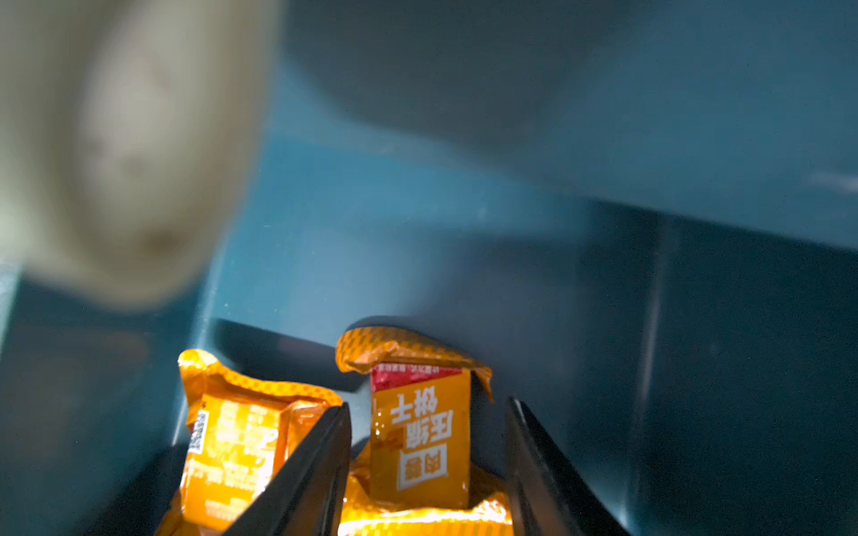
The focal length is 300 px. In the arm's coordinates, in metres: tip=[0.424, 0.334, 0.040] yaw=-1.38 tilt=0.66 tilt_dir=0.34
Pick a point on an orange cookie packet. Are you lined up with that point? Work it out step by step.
Orange cookie packet: at (419, 441)
Going straight down, the gripper lands at: (425, 429)
Offset right in the picture ~ -0.002 m
Offset up in the picture ~ -0.004 m
Picture right, in the arm's axes = (cos(yaw), sin(yaw)) = (cos(-1.38), sin(-1.38)) = (0.190, -0.982)
Picture up, in the arm's axes = (-sin(yaw), cos(yaw)) = (0.982, 0.190)
Move = offset right * picture right + offset up * picture up = -0.002 * (0.190, -0.982) + (-0.004) * (0.982, 0.190) = (-0.004, 0.001) m
Target = tip + move = (0.424, 0.334) + (-0.004, 0.001) = (0.420, 0.335) m
Distance to move = sqrt((-0.004)**2 + 0.001**2) = 0.004 m
Lined up (within 0.02 m)? 0.004 < 0.02, so yes
